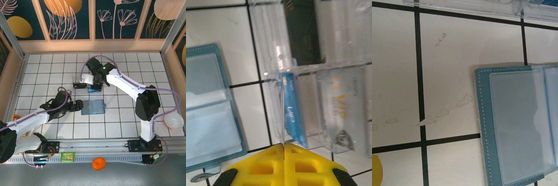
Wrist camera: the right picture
To reach the card holder at (543, 127), the hand has to go right.
The forward distance from the fingertips along the gripper's axis to the card holder at (543, 127) is 8.0 centimeters.
